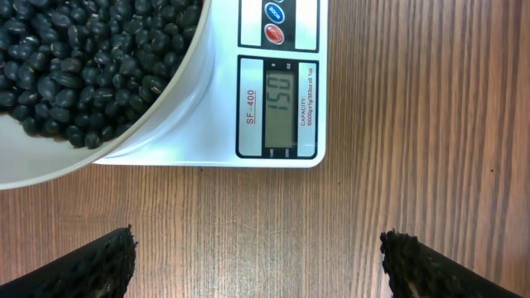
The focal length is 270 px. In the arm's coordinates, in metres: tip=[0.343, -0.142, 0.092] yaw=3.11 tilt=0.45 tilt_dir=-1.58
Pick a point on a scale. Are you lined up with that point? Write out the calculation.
Scale: pixel (207, 153)
Going straight down, the gripper lands at: (265, 194)
Offset right in the image ≈ -0.038 m
Offset up in the image ≈ 0.030 m
Image right, in the arm's axes = (cos(yaw), sin(yaw)) = (cos(3.11), sin(3.11)) = (-1.000, 0.032)
Image up, in the arm's axes = (-sin(yaw), cos(yaw)) = (-0.032, -1.000)
Move = offset right * image right + offset up * image up = -0.038 * (-1.000, 0.032) + 0.030 * (-0.032, -1.000) = (0.037, -0.031) m
Target = tip + move = (0.343, -0.142) + (0.037, -0.031) = (0.380, -0.173) m
Length of the move = sqrt(0.037^2 + (-0.031)^2) = 0.048 m
Lined up (within 0.02 m)? 0.048 >= 0.02, so no
